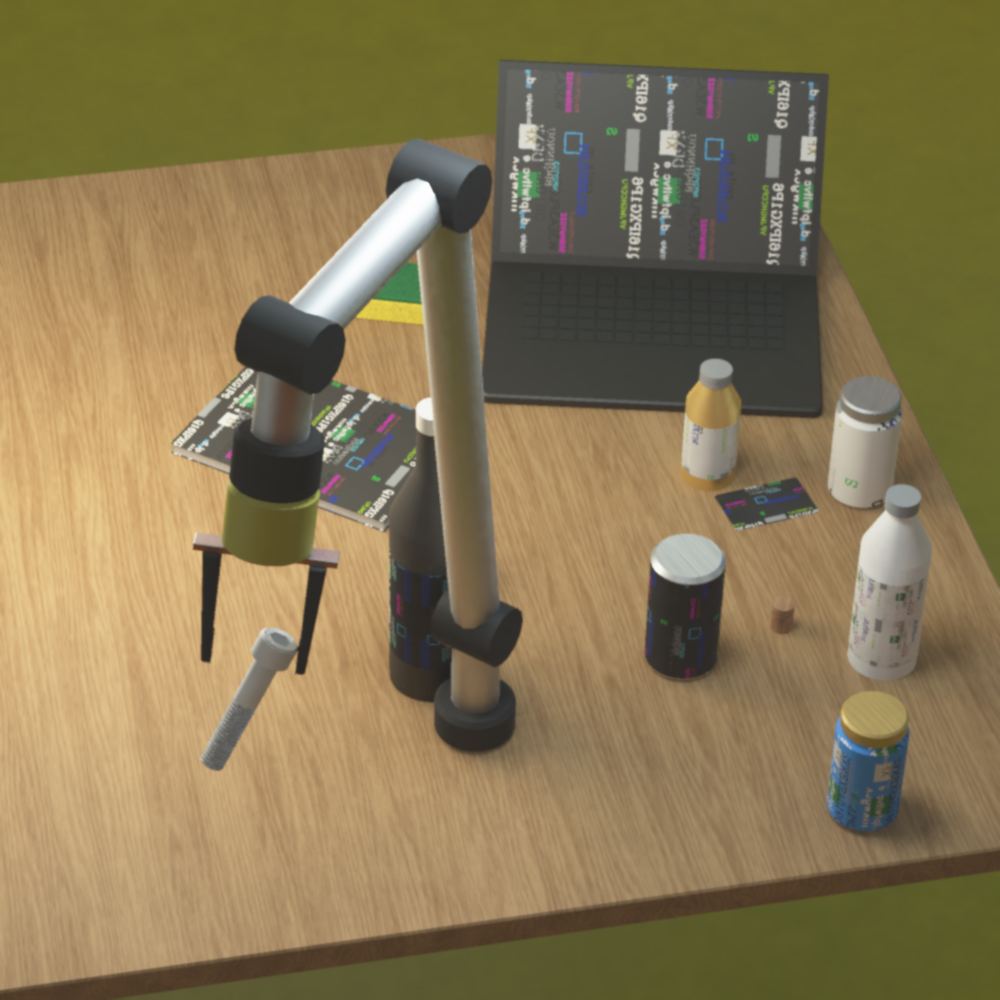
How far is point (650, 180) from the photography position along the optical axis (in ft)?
10.82

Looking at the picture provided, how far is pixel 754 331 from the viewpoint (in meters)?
3.24

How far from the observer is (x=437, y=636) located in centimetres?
273.2

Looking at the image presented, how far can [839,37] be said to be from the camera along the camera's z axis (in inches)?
208.19

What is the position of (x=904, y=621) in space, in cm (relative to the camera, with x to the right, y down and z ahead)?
(35.5, 10.7, 282.6)

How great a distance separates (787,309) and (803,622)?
458 mm

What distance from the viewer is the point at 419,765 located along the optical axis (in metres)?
2.78

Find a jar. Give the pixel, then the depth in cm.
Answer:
(865, 441), 299.0 cm

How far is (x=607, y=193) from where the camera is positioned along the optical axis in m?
3.30

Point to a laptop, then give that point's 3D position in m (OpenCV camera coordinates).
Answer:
(655, 236), at (0.160, -0.271, 3.310)

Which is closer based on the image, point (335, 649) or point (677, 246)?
point (335, 649)

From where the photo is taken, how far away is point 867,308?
15.492ft

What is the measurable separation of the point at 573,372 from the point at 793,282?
0.909 feet

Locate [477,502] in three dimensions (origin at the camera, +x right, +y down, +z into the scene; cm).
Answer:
(-1.8, 0.2, 260.0)

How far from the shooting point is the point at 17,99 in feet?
16.72

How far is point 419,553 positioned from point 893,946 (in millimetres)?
1265

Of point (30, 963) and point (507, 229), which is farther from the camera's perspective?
point (507, 229)

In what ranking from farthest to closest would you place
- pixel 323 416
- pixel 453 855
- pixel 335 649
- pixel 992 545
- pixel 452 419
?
pixel 992 545
pixel 323 416
pixel 335 649
pixel 453 855
pixel 452 419

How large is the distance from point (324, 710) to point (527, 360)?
52.3 centimetres
